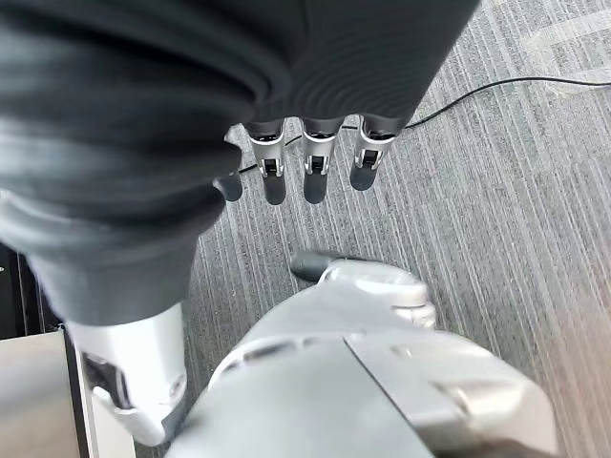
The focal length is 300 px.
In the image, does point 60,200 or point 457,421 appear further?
point 457,421

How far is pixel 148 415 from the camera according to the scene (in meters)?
0.103

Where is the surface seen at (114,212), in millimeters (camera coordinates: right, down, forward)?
(-31, -6, 53)

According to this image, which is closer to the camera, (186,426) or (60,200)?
(60,200)

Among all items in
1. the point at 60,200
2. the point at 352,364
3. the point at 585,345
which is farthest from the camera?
the point at 585,345

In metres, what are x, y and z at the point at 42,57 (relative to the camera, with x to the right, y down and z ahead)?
(-0.033, -0.025, 0.039)

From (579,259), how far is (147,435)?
71.3cm

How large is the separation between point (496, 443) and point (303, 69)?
134mm

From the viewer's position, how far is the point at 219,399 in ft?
0.459

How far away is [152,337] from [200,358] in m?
0.679

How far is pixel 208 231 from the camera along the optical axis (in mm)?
716

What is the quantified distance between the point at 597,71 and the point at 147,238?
860mm

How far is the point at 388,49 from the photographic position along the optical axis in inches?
2.59

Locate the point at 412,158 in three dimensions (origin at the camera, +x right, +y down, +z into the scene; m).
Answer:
(0.252, -0.176, 0.621)

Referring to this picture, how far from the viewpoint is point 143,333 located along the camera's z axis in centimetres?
7.4

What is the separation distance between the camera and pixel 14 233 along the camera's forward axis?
5.1 centimetres

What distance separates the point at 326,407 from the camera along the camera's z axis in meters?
0.132

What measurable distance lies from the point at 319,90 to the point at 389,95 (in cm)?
2.1

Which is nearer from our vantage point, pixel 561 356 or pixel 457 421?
pixel 457 421

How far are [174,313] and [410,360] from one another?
5.67 inches

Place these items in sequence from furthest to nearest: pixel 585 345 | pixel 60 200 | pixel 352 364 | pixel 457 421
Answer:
1. pixel 585 345
2. pixel 352 364
3. pixel 457 421
4. pixel 60 200

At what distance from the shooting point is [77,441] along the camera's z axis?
46.6 cm

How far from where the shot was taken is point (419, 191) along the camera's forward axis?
2.004 ft
